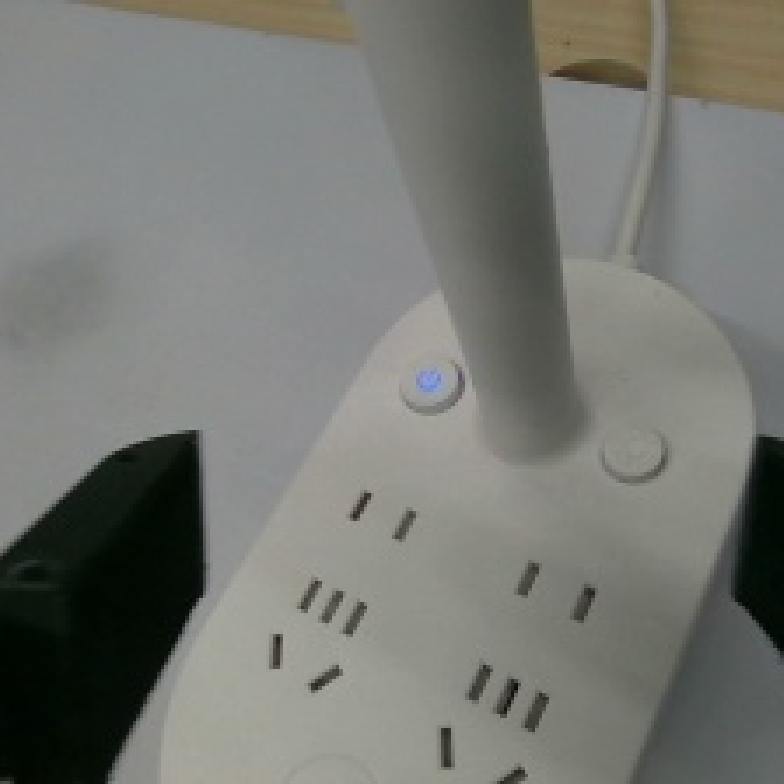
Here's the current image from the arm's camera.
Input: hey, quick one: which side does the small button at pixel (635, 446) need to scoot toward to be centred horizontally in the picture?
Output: left
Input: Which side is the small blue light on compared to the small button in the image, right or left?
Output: left
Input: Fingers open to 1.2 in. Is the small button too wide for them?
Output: No.
